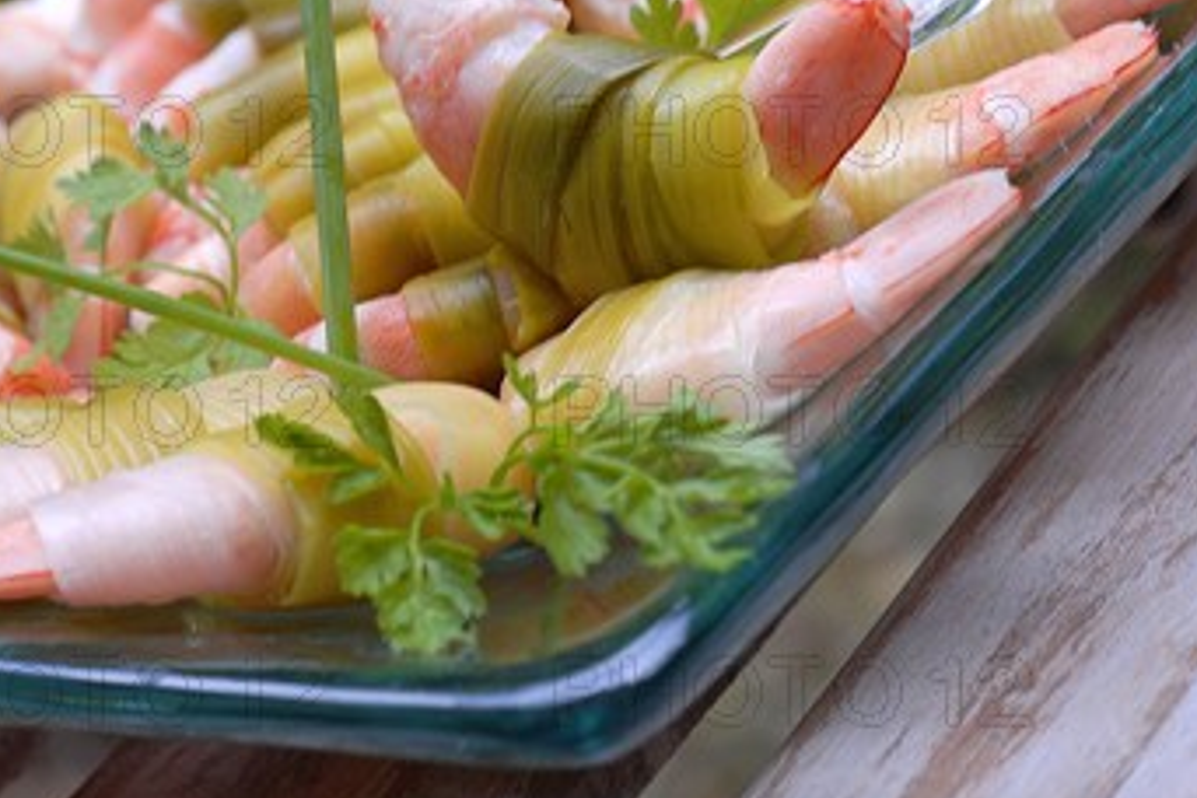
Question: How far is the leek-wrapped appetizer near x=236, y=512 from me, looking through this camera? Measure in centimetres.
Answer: That's 46.9 centimetres.

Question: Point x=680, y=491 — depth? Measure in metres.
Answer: Point x=680, y=491 sits about 0.464 metres away.

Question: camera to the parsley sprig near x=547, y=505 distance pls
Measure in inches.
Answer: 18.5 inches from the camera.

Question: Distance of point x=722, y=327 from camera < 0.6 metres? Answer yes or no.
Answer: yes

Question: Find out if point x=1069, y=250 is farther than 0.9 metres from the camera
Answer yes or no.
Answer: no

